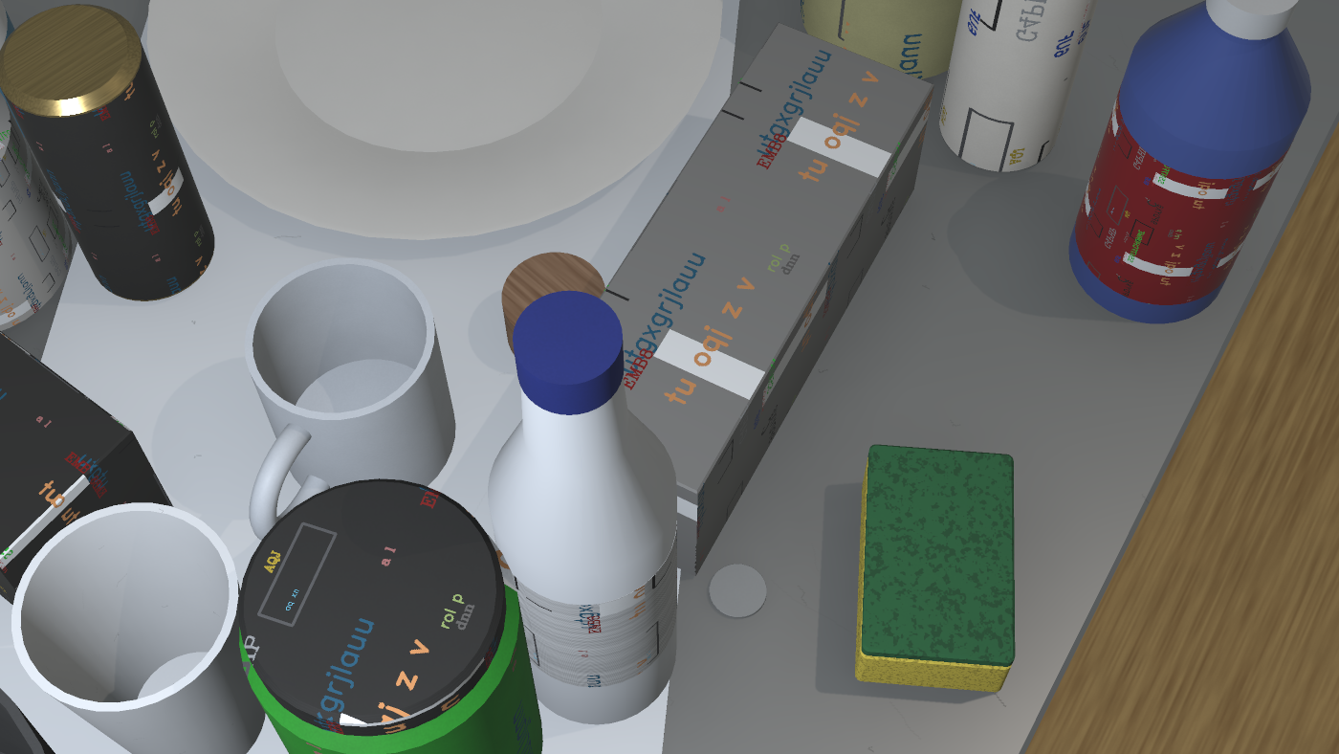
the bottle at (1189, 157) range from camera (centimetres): 67.7
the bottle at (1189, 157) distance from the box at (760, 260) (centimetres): 16.3
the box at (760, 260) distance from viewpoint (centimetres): 70.0
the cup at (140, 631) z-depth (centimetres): 67.0
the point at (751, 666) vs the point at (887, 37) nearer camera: point at (751, 666)
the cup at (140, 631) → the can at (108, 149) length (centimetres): 17.9
